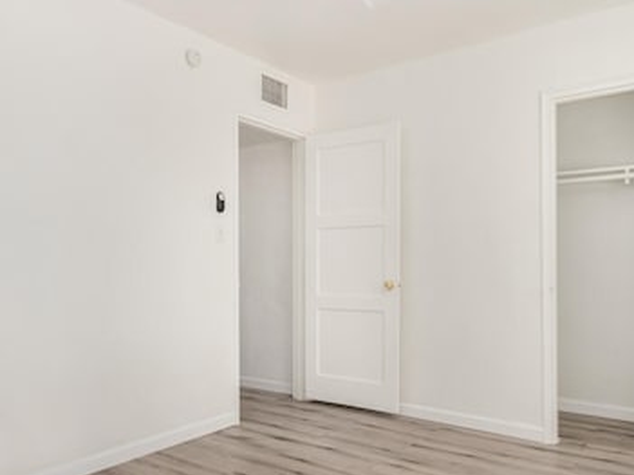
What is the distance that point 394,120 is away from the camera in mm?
4177

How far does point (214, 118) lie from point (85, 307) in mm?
1468

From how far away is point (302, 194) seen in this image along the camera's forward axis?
14.8 feet

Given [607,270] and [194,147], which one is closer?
[194,147]

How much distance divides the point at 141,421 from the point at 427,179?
240cm

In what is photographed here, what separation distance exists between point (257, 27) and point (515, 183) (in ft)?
5.99

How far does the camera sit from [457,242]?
385 cm

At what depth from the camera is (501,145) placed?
12.2 feet

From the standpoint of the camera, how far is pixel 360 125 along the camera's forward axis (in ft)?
14.3

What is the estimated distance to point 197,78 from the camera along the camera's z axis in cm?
355

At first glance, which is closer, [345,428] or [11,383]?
[11,383]

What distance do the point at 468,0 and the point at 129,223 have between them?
218cm

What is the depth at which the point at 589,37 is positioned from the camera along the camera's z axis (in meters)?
3.45

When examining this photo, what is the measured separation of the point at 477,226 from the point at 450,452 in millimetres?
1414

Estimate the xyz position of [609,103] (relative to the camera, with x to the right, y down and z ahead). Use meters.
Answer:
(2.02, -0.92, 4.17)

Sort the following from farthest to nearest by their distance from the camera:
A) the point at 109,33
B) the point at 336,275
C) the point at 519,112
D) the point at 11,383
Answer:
the point at 336,275
the point at 519,112
the point at 109,33
the point at 11,383

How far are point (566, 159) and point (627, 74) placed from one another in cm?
105

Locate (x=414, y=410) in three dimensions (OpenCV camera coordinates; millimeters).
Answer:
(668, 1203, 3969)

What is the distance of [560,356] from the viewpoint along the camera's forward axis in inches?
168

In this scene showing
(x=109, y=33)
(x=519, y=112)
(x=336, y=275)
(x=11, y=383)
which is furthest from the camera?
(x=336, y=275)

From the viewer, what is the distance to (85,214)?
2862mm

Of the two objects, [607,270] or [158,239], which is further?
[607,270]

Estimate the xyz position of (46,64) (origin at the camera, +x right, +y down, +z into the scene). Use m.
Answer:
(-1.29, -0.82, 2.73)
